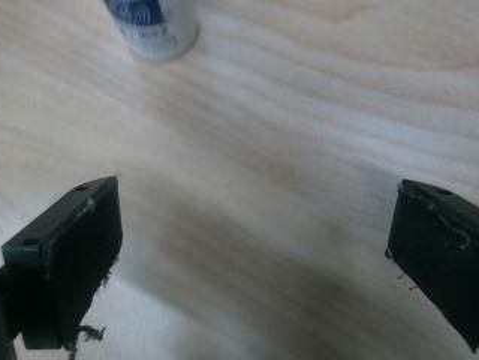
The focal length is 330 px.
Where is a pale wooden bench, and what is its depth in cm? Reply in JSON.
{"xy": [294, 113], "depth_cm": 12.7}
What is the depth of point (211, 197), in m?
0.12
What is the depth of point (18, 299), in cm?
6.2
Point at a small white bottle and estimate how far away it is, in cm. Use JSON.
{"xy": [156, 26], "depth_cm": 11.4}
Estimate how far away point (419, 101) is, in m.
0.13
